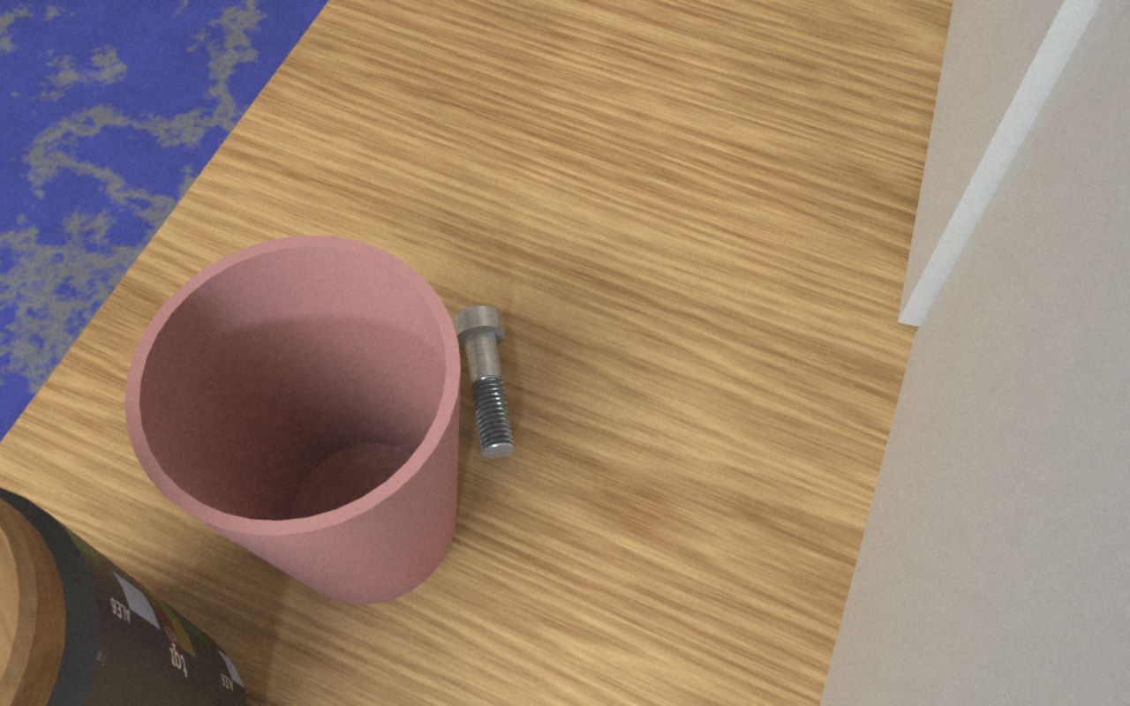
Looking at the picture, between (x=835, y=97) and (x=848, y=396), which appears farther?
(x=835, y=97)

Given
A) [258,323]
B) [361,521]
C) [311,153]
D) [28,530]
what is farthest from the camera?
[311,153]

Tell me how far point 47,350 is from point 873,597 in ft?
3.622

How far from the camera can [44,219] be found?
124.3 centimetres

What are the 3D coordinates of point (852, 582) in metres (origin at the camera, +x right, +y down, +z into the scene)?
(0.078, 0.063, 0.297)

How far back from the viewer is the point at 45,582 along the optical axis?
0.597 feet

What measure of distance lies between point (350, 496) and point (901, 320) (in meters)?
0.173

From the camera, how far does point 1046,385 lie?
162 mm

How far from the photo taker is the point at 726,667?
0.290 metres

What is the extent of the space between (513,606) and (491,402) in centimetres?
5.8

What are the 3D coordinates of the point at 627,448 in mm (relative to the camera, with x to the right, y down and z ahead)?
(18, 28, 319)

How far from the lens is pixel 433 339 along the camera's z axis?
0.244 metres

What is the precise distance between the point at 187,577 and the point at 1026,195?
0.235 m

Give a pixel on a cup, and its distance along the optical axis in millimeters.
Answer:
(307, 412), 295 millimeters

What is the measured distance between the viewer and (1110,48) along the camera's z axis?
193mm

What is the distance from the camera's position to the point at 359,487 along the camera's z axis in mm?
311

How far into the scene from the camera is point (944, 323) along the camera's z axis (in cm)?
28.3

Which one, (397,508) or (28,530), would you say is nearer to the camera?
(28,530)
